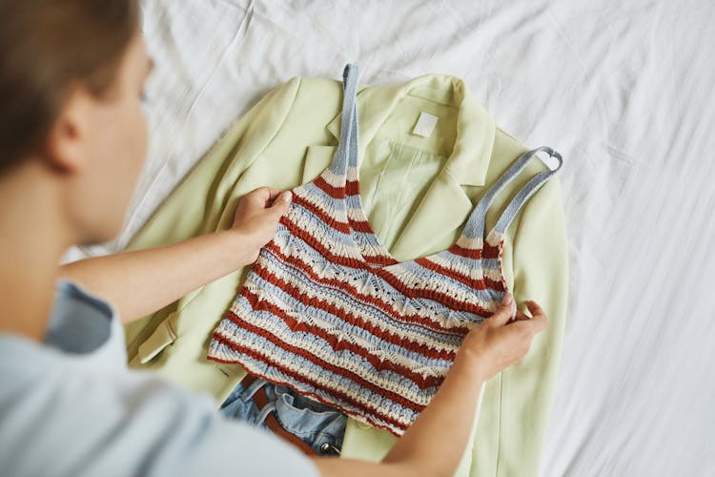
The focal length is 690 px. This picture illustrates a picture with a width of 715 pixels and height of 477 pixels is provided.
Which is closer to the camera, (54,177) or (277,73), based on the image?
(54,177)

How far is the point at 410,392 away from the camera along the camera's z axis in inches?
41.6

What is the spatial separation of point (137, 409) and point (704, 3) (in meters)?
1.26

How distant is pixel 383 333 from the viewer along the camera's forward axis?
3.58ft

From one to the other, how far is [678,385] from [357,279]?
1.91 ft

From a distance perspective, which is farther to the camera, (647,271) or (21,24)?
(647,271)

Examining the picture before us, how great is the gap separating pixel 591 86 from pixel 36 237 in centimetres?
103

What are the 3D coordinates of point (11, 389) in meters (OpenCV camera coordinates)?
(-0.25, 0.11, 0.50)

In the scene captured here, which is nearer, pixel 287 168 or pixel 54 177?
pixel 54 177

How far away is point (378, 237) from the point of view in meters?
1.17

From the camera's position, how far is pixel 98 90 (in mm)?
562

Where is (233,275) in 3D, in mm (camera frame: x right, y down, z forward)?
(-207, 61, 1138)

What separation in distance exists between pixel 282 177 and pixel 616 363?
0.66 m

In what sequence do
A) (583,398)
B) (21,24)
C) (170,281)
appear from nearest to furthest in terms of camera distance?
1. (21,24)
2. (170,281)
3. (583,398)

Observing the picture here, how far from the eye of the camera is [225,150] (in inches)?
48.3

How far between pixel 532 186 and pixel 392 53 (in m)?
0.41

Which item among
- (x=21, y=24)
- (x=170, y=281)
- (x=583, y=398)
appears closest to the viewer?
(x=21, y=24)

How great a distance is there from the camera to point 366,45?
134 centimetres

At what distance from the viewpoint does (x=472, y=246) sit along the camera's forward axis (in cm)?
111

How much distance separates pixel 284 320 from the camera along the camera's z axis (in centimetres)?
111

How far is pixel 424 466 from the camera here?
76 cm

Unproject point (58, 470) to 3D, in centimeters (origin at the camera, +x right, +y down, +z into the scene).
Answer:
(-21, 16, 48)

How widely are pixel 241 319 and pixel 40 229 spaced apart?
0.55 m
